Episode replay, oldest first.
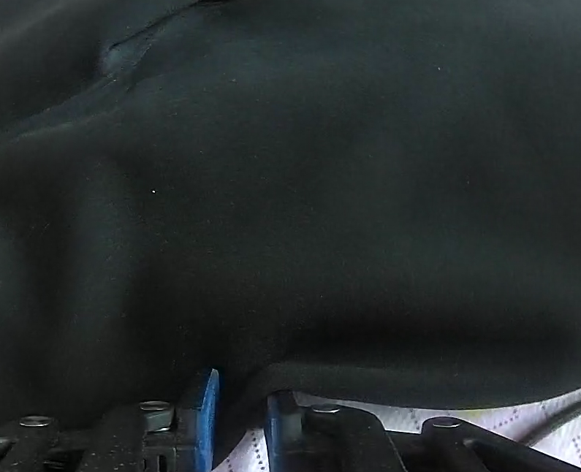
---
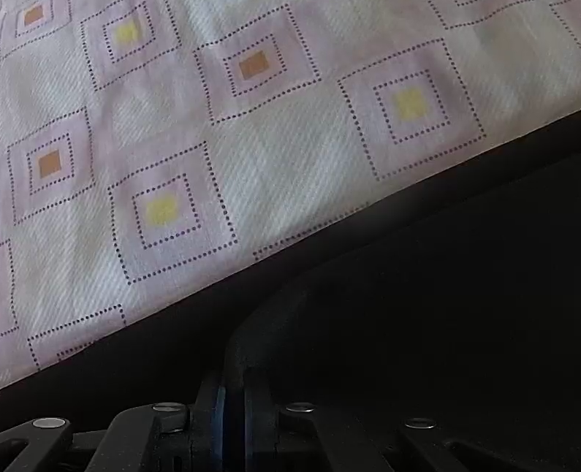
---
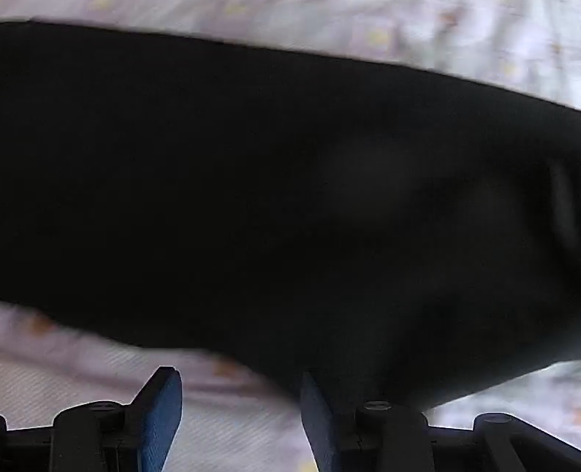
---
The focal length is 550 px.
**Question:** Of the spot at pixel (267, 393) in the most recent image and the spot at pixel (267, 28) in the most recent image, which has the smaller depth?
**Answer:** The spot at pixel (267, 393) in the most recent image

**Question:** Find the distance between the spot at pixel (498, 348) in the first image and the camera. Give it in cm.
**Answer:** About 13.4 cm

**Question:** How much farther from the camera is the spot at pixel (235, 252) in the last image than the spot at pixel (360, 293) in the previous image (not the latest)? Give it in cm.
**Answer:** 9.1 cm

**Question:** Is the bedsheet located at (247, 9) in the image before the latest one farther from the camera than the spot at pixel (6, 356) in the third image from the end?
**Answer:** Yes

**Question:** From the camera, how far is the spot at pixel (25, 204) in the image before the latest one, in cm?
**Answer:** About 18.9 cm

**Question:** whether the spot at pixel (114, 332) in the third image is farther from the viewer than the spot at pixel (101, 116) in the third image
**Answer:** No

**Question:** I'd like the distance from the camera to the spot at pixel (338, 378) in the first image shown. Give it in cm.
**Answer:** About 13.7 cm

